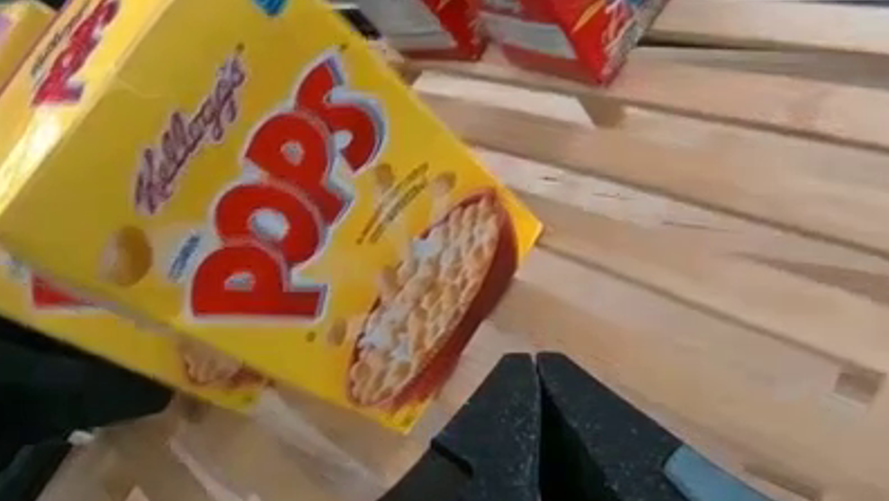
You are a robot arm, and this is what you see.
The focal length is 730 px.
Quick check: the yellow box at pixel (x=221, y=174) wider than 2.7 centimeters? yep
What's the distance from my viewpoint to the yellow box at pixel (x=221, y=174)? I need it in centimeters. 13.6
